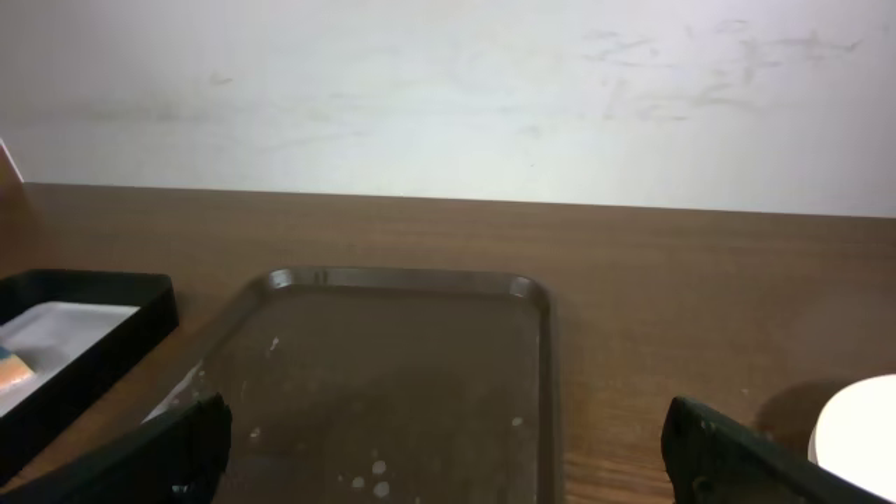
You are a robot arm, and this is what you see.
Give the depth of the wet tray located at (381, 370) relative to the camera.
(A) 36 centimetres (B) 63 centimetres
A

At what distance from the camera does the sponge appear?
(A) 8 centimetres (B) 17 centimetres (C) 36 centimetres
C

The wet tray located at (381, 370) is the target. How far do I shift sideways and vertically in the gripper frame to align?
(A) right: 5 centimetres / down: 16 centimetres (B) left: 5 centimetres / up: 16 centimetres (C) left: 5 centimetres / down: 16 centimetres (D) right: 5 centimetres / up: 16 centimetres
C

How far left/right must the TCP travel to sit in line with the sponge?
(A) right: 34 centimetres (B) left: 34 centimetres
B

